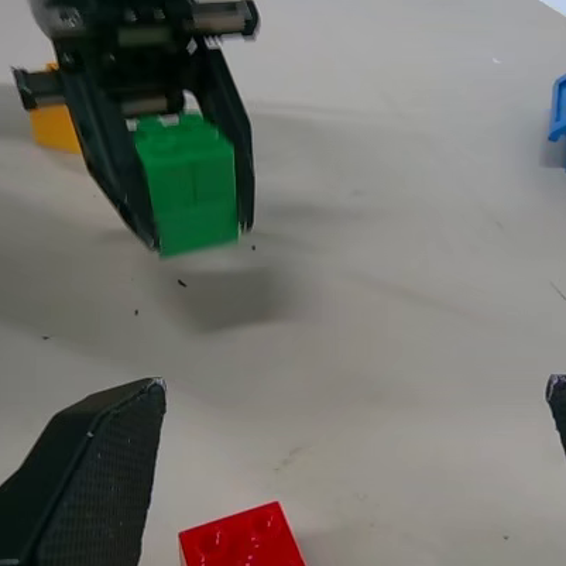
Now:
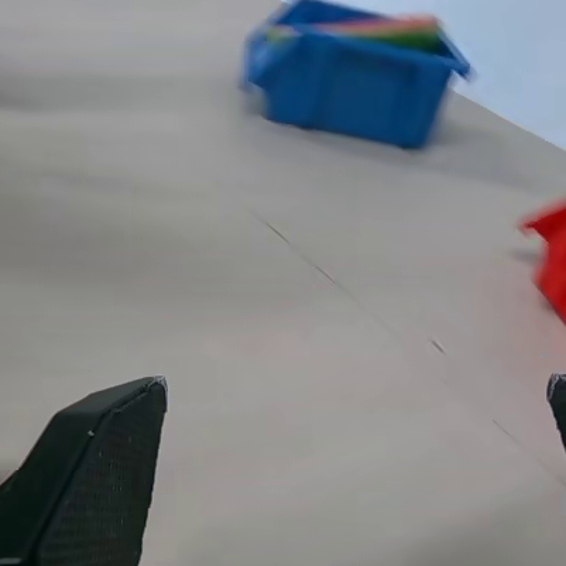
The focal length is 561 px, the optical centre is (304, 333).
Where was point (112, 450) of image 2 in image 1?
on the gripper
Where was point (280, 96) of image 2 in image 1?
out of view
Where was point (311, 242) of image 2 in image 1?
out of view
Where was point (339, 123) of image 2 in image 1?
out of view
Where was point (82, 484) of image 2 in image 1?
on the gripper
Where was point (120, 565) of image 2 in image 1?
on the gripper
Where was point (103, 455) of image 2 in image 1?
on the gripper
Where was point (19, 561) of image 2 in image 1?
on the gripper
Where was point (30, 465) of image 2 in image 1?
on the gripper
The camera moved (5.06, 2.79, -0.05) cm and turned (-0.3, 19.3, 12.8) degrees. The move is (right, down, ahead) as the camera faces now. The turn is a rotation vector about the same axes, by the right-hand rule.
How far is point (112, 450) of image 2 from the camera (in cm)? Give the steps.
In image 1: it moves with the camera, so can't triangulate
Depth by eye ≈ 7.5 cm
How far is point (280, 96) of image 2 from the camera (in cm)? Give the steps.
In image 1: out of view, so can't triangulate
Depth by eye ≈ 44.2 cm
